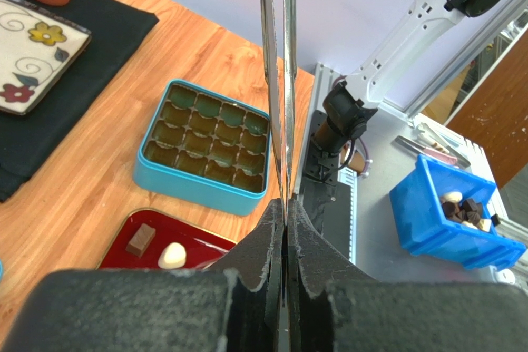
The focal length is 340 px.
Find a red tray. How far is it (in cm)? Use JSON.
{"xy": [205, 245], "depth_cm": 46.3}
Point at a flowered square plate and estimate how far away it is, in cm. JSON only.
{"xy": [13, 45], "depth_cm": 50.2}
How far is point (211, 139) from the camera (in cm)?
52.6
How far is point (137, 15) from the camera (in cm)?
67.2
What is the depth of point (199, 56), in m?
0.710
